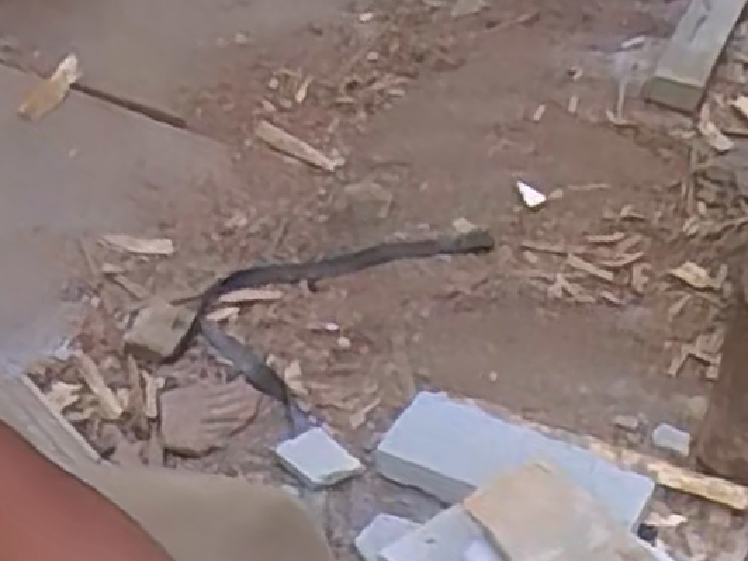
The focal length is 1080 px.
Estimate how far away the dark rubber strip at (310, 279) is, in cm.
101.5
